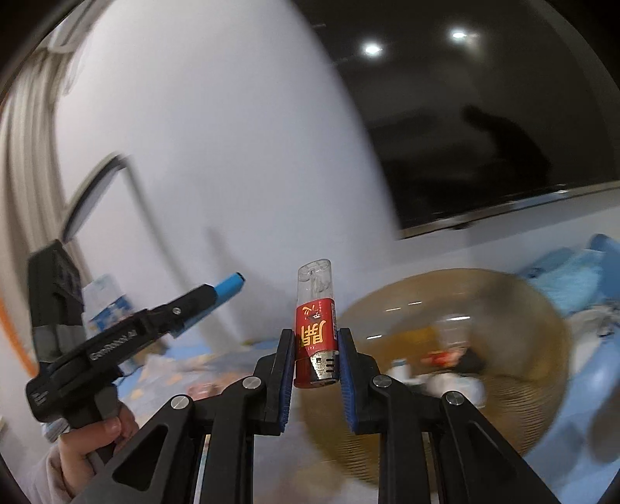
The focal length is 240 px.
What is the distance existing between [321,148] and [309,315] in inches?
8.76

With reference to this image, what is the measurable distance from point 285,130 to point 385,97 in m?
0.147

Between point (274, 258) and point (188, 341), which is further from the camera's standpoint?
point (188, 341)

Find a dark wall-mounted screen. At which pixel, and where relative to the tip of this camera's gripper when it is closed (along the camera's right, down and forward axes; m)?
[484,128], offset (0.158, -0.166, 0.013)

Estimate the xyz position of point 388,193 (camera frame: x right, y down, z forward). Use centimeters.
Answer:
(6.5, -6.5, 18.5)

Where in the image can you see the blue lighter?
[230, 286]

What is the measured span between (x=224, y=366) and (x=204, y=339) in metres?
0.056

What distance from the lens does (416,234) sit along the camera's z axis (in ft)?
0.625

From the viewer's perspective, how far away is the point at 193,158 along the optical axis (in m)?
0.308

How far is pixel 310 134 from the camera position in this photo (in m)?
0.259

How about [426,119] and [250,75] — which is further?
[250,75]

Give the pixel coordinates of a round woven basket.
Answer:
(515,372)

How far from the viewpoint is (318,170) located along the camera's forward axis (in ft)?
0.914

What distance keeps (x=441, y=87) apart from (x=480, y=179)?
0.094 meters

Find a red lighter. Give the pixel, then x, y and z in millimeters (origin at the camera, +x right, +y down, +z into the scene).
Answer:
(314, 333), at (2, 31, 116)

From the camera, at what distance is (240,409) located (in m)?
0.062

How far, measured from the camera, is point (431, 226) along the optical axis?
0.184 metres

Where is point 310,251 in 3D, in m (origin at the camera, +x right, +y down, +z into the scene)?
(-0.001, -0.027, 0.332)

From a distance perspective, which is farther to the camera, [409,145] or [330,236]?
[330,236]

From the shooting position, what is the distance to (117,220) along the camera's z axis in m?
0.414

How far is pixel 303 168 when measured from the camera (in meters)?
0.282
